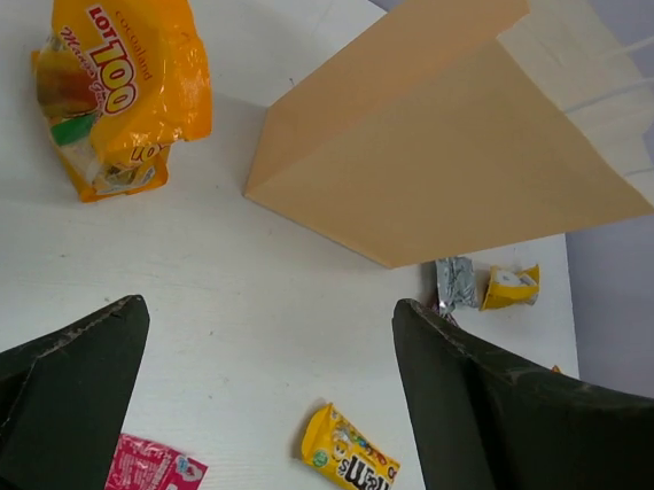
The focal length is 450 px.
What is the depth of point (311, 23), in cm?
53.5
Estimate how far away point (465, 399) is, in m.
0.09
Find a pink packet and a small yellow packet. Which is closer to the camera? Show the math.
Pink packet: pixel (153, 481), depth ~ 34.2 cm
Small yellow packet: pixel (336, 450), depth ~ 43.4 cm
Depths: 34.2 < 43.4
Answer: pink packet
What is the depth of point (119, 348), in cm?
12.8
